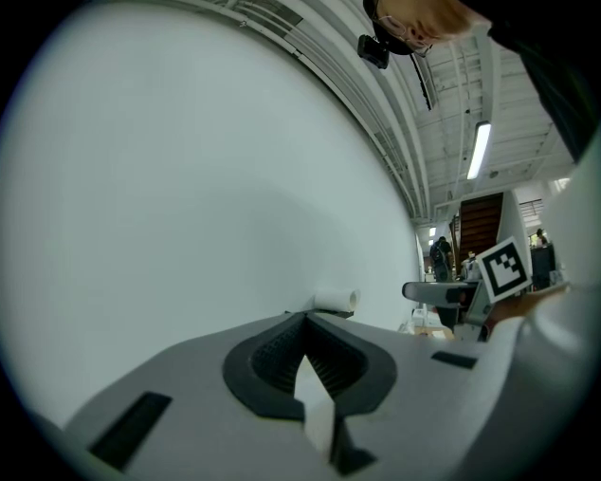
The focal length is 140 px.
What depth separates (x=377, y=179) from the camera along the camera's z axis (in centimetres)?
117.0

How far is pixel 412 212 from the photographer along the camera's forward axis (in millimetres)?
2704

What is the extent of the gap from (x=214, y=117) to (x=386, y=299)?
3.790 feet

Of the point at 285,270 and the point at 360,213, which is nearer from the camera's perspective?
the point at 285,270

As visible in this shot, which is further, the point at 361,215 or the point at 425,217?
the point at 425,217

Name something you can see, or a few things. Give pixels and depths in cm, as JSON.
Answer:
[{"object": "roll", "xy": [336, 299], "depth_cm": 33.0}]

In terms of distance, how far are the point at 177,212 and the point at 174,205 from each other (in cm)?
1.5

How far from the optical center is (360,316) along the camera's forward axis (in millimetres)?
535

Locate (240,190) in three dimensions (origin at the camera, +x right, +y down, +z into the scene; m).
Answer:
(-0.127, -0.106, 0.280)

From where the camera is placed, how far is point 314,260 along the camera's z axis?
395 mm

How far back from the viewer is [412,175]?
1.593m

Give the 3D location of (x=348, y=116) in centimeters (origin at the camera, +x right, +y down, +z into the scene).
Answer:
(45.9, -119.1, 107.7)

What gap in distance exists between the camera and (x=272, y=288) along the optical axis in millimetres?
293

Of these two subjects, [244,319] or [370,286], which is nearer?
[244,319]

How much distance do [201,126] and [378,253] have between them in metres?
0.957

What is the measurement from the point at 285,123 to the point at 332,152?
282 millimetres

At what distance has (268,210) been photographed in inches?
12.62

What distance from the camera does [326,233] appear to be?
0.456 meters
